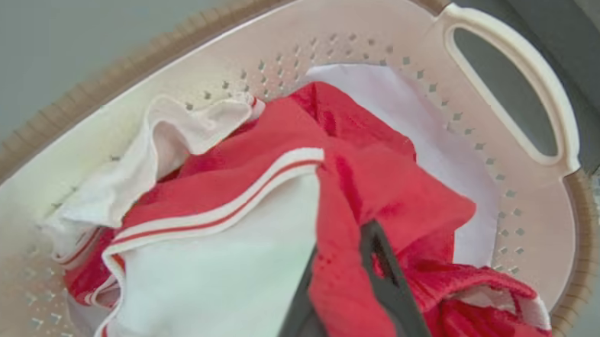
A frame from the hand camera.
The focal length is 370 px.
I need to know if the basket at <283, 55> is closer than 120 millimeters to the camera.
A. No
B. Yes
A.
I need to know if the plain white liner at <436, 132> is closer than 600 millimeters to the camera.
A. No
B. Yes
B.
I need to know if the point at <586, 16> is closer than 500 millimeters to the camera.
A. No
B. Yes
B.
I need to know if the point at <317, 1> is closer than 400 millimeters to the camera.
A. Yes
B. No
A.
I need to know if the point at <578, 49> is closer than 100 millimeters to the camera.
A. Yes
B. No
B.
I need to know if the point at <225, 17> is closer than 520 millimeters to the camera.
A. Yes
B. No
A.
